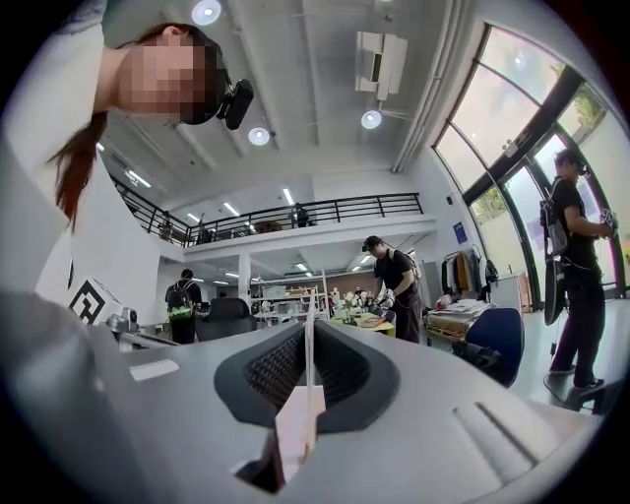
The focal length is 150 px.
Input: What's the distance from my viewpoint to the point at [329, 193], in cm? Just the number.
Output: 441.9
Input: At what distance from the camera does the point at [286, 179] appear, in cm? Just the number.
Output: 463.8
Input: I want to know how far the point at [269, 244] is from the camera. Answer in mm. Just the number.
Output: 3751
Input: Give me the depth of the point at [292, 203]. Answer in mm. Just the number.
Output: 6901
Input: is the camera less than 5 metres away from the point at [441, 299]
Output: yes
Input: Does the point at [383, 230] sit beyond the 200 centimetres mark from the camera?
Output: yes
